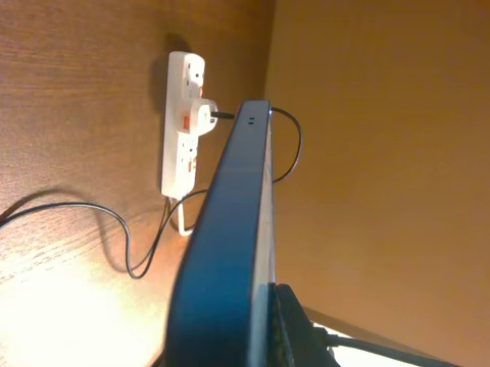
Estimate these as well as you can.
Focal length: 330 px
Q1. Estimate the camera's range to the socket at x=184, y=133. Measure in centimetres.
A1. 44.6 centimetres.

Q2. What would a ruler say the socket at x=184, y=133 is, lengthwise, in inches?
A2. 8.1 inches.

